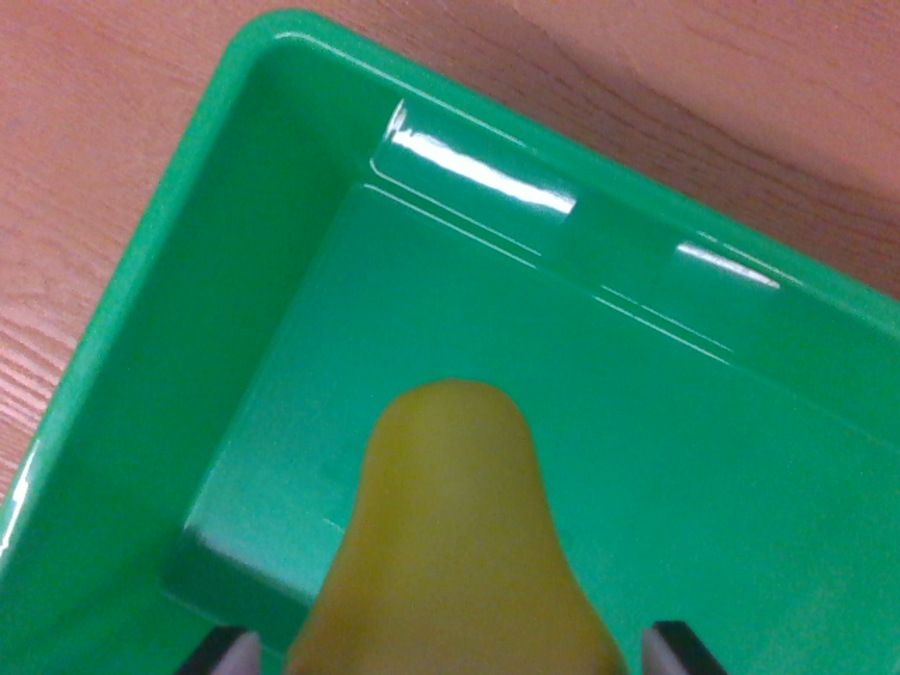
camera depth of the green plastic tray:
42.0 centimeters
